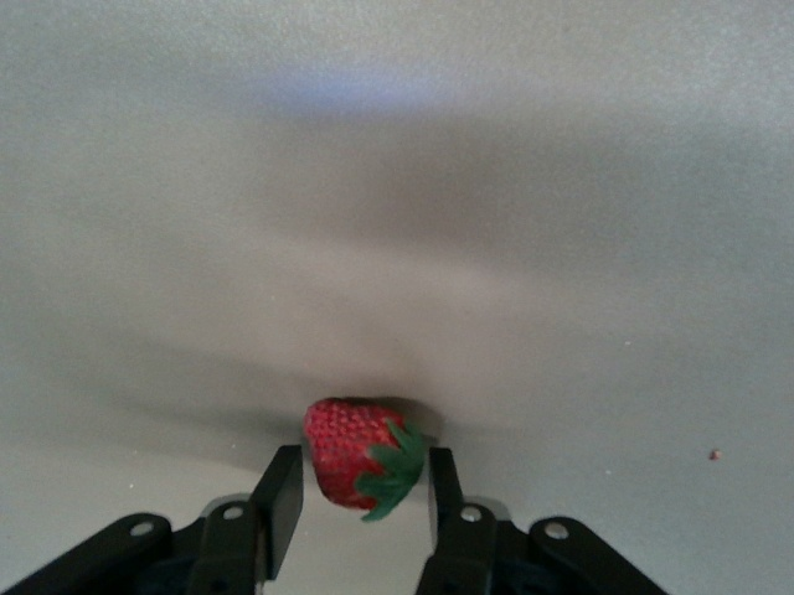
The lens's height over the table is twelve centimetres.
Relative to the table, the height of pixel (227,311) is zero centimetres.
